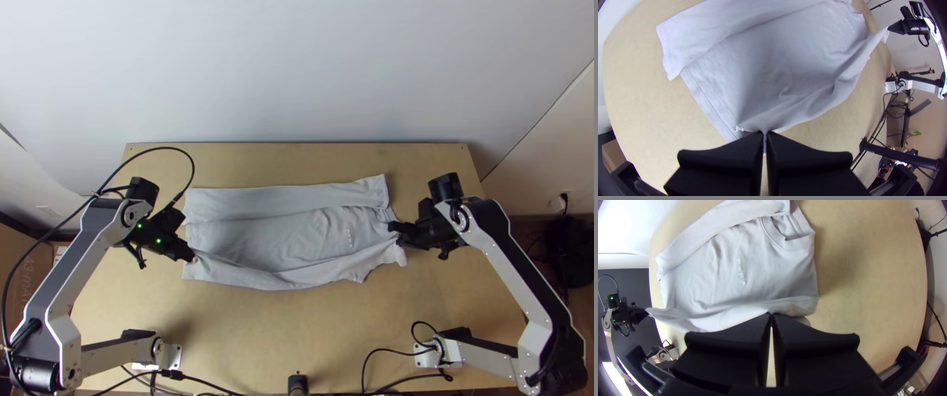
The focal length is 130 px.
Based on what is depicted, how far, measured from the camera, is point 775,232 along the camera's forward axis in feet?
0.74

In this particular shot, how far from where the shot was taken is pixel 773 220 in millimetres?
227

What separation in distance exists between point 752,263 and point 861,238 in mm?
219

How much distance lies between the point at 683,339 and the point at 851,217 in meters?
0.65

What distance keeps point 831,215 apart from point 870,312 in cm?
19.8

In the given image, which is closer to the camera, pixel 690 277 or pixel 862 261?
pixel 862 261

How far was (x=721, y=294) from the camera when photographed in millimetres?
278

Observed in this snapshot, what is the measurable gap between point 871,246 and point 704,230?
38.3 cm

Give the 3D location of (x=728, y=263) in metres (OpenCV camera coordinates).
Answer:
(-0.096, -0.044, 0.266)

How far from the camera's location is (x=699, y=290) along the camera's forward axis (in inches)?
12.02

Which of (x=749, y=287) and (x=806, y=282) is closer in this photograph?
(x=806, y=282)

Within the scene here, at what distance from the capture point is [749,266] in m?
0.25

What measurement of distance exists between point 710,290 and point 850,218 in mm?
355

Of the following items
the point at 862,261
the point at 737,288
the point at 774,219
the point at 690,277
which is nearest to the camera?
the point at 862,261

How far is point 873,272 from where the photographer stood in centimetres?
17.3

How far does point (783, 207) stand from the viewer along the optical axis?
20.5 centimetres

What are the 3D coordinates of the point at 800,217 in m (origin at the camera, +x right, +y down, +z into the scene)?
(0.054, -0.125, 0.208)

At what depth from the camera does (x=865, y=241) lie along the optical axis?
17.4 centimetres

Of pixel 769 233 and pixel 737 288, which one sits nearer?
pixel 769 233

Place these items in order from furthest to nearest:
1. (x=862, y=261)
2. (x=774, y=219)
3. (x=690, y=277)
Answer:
(x=690, y=277) > (x=774, y=219) > (x=862, y=261)

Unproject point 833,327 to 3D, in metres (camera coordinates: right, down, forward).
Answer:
(0.116, 0.084, 0.203)

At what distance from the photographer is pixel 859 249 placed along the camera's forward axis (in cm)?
18.0

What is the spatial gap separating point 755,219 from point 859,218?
0.21m
